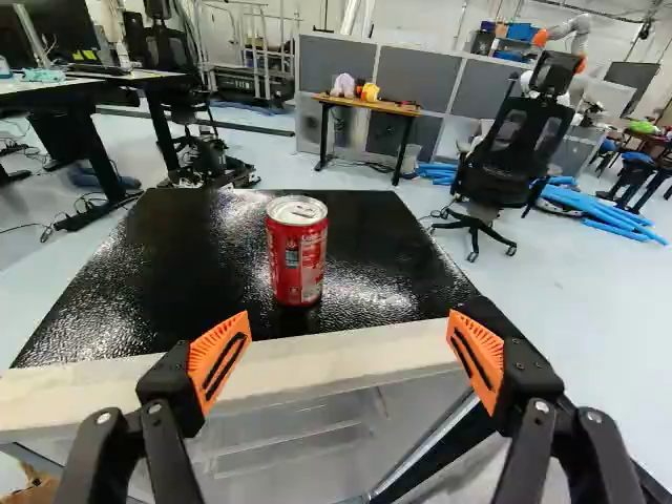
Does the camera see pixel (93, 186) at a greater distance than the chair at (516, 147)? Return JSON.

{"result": true}

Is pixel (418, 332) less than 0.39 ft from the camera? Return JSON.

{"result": false}

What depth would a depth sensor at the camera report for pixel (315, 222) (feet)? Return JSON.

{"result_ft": 0.7}

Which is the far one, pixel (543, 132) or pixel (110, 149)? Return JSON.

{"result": "pixel (110, 149)"}

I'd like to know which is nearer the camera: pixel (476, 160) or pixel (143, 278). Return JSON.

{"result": "pixel (143, 278)"}

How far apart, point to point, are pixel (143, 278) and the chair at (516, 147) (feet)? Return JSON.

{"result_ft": 6.0}

